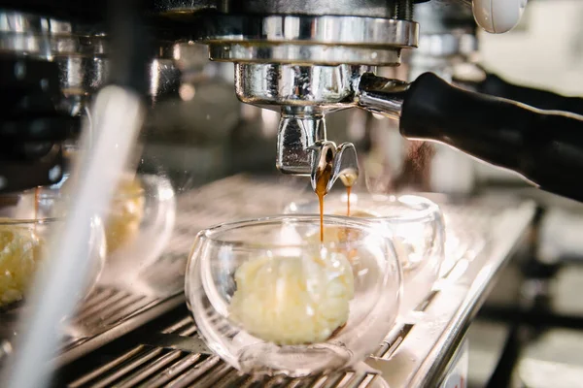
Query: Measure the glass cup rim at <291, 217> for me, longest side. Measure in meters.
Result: Around 0.082 meters, longest side.
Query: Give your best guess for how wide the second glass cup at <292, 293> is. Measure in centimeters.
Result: Around 8.5 centimeters across.
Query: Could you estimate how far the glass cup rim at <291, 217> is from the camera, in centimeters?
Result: The depth is 47.5 centimeters.
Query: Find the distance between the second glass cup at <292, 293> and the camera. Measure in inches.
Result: It's about 16.2 inches away.
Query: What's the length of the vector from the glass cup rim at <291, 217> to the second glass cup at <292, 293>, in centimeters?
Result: Looks like 6.9 centimeters.
